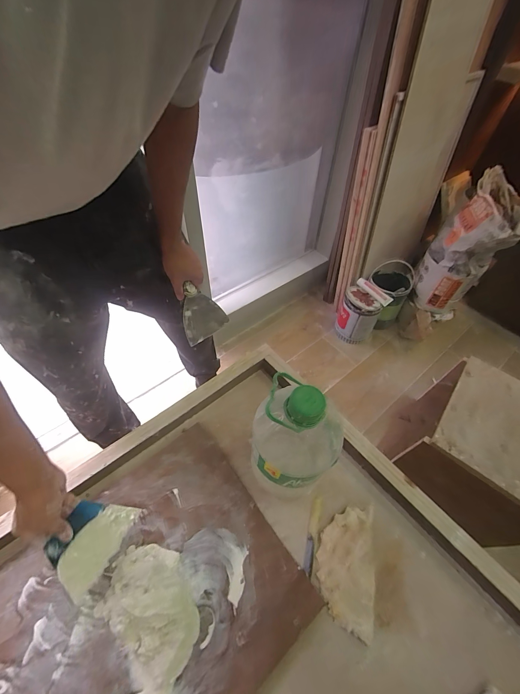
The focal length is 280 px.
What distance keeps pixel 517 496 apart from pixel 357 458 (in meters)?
0.369

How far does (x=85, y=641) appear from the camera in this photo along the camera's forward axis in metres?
0.436

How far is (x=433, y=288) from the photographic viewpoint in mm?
1002

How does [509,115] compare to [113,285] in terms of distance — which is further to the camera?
[509,115]

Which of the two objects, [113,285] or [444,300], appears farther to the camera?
[444,300]

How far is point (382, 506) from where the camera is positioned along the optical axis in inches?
21.83

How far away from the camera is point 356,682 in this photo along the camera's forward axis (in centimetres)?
42.3

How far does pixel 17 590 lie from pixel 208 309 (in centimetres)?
60.2

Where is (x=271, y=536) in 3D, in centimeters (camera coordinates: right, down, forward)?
(2.1, 35.6, 53.1)

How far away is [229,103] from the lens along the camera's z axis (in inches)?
28.22

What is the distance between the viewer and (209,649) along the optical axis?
432 mm

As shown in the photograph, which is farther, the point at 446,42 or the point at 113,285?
the point at 446,42

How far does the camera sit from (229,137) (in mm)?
758

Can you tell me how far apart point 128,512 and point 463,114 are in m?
1.376

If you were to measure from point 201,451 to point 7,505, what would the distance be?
0.707m

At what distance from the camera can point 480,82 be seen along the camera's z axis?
2.645ft

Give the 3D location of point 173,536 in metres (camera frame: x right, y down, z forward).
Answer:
(-0.160, 0.350, 0.524)

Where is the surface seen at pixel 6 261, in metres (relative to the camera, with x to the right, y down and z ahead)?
(-0.386, -0.130, 0.431)

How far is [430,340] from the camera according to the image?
127.1 centimetres

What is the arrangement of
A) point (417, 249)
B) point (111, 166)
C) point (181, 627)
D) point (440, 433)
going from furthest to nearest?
point (417, 249) → point (440, 433) → point (181, 627) → point (111, 166)

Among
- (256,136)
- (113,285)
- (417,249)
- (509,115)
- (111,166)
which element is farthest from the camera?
(417,249)

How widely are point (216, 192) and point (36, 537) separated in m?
0.884

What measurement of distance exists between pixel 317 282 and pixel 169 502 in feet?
3.539
